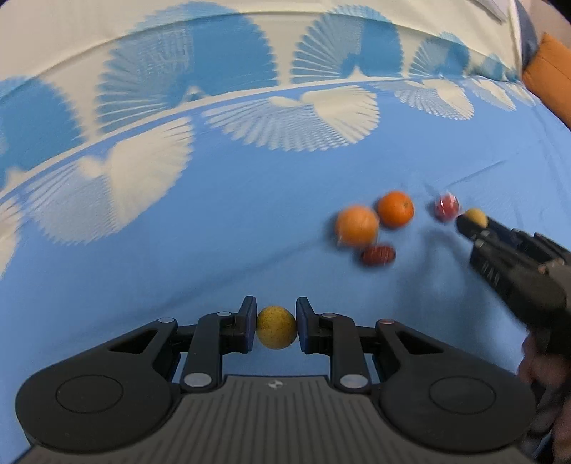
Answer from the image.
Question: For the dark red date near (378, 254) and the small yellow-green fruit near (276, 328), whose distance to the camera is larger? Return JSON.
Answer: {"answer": "dark red date"}

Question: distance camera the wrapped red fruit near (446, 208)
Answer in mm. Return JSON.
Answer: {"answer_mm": 251}

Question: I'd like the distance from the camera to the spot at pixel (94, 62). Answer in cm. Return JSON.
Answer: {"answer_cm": 22.9}

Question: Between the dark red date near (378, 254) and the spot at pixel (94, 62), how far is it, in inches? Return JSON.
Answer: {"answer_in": 16.3}

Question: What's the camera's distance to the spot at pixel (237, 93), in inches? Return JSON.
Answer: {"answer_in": 14.3}

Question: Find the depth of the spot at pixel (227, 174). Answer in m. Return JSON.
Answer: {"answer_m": 0.296}

